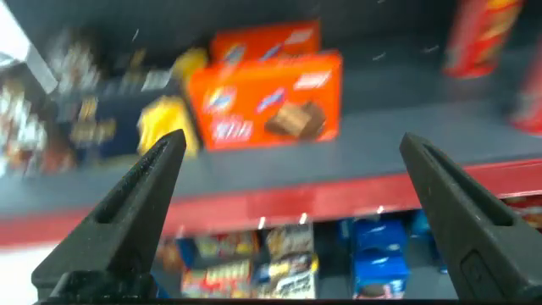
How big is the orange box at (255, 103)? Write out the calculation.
Actual span ≈ 17.4 cm
Edge pixels: (194, 110), (341, 94)
Apparent span = √((341 - 194)² + (110 - 94)²) = 148 px
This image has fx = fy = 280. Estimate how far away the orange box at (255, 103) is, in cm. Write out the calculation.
Depth = focal length · actual span / apparent span = 280 · 17.4 / 148 = 32.9 cm
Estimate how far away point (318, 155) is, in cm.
34.0
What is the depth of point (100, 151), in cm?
35.2
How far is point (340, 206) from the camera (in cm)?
30.0
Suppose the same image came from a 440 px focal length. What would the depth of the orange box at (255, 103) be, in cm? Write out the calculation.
Depth = focal length · actual span / apparent span = 440 · 17.4 / 148 = 51.7 cm
